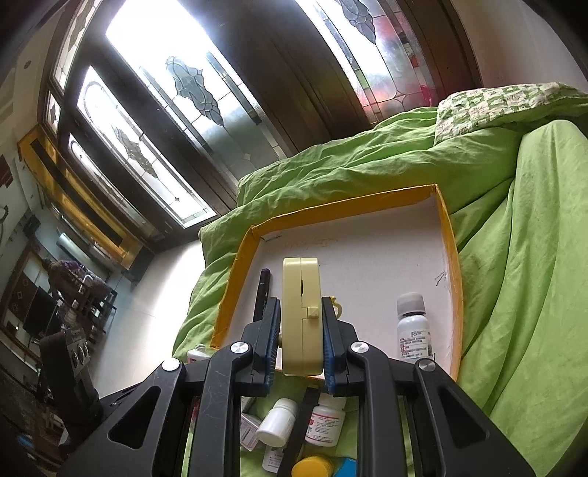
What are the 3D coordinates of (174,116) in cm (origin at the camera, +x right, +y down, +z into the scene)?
(-69.7, -75.8, 100.3)

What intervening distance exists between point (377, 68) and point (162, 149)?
1322mm

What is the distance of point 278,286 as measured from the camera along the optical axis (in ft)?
1.130

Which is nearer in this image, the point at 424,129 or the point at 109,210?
the point at 424,129

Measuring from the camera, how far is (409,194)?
259 millimetres

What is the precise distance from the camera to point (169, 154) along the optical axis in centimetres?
122.1

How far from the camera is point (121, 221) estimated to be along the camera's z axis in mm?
2086

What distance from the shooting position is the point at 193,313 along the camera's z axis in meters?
0.400

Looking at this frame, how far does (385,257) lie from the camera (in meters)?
0.270

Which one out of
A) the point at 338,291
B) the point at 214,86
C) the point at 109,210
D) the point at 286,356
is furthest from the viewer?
the point at 109,210

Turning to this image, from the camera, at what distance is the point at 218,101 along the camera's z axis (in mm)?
915

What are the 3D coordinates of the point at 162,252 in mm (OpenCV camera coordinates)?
(-1579, 56, 2343)

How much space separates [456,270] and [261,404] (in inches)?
10.95

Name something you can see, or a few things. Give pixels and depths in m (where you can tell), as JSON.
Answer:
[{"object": "pale yellow flat case", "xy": [301, 316], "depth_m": 0.105}, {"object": "yellow cap", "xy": [312, 468]}]

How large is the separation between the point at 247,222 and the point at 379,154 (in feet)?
0.928

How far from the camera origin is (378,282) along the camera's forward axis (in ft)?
0.850

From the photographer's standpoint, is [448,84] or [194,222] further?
[194,222]

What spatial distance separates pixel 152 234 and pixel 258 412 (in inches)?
96.94
